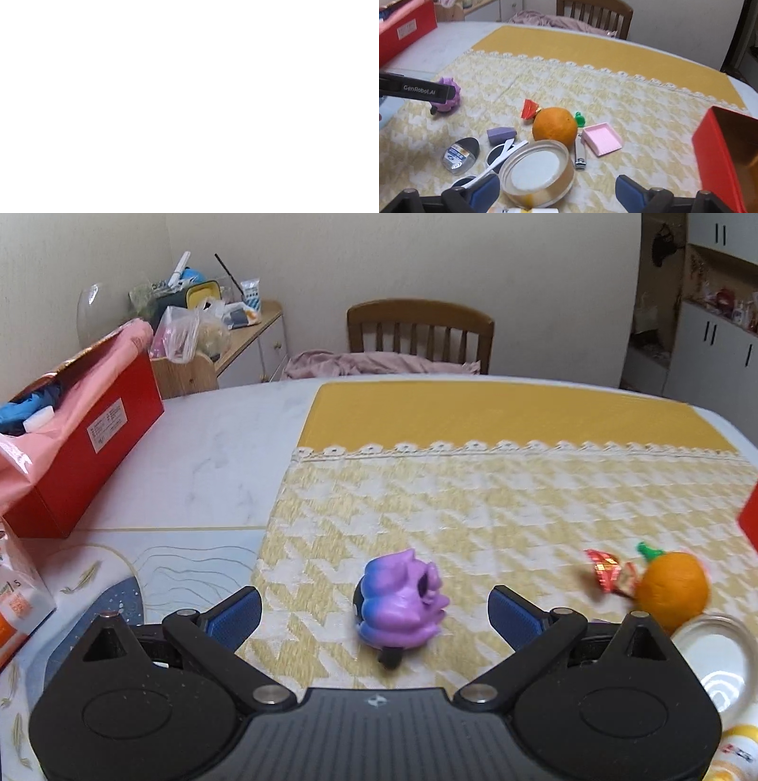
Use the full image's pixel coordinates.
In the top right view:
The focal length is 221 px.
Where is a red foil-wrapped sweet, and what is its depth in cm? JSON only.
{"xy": [529, 108], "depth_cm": 29.6}
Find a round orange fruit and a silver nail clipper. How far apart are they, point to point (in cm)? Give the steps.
Round orange fruit: pixel (555, 126), depth ≈ 24.0 cm
Silver nail clipper: pixel (580, 154), depth ≈ 26.2 cm
Offset in the image plane ≈ 4.5 cm
Depth offset = 26.2 - 24.0 = 2.2 cm
Distance = √(offset in the image plane² + depth offset²) = √(4.5² + 2.2²) = 5.0 cm
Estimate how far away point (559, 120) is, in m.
0.24
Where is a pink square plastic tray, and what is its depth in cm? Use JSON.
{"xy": [602, 142], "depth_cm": 28.2}
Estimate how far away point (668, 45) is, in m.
1.11
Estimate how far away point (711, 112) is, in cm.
25.3
